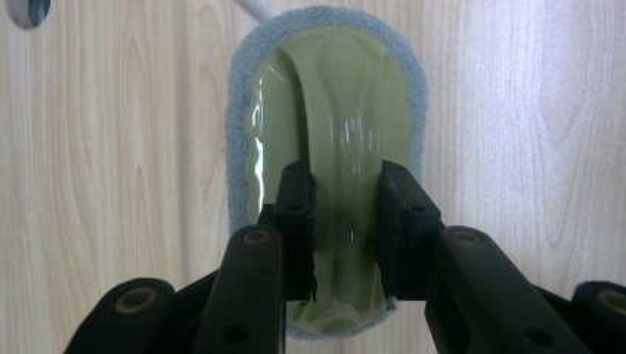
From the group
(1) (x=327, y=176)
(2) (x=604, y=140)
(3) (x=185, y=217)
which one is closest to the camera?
(1) (x=327, y=176)

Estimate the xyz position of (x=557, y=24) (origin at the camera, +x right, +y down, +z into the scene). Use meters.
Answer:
(0.134, -0.084, 0.174)

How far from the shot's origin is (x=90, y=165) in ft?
0.846

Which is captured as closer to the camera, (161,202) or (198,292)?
(198,292)

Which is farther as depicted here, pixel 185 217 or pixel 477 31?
pixel 185 217

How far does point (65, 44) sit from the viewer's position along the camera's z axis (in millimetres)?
257

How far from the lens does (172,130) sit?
0.777ft

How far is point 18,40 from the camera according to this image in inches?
10.56

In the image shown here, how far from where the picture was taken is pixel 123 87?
9.66 inches

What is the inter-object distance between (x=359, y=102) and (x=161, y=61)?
0.651 ft

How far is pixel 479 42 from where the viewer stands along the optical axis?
0.605ft

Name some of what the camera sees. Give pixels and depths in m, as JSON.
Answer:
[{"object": "scrubber", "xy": [329, 158], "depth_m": 0.095}]

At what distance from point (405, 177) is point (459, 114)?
0.394ft

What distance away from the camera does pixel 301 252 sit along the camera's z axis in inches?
3.08

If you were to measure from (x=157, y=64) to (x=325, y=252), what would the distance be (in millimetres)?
213

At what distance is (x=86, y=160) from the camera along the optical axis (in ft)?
0.849

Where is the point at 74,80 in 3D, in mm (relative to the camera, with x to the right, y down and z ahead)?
(-193, -78, 257)

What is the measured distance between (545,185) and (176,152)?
0.242 metres
